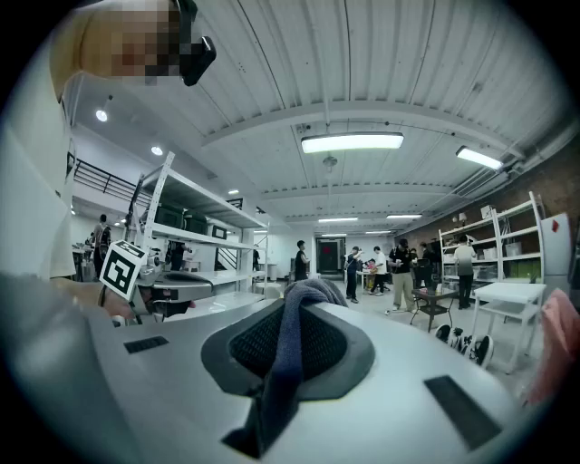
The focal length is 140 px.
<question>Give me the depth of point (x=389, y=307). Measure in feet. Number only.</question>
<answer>9.1</answer>
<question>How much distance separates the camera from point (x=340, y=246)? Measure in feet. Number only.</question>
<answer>22.1</answer>
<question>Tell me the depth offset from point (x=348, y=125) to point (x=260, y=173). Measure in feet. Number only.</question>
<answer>3.8</answer>
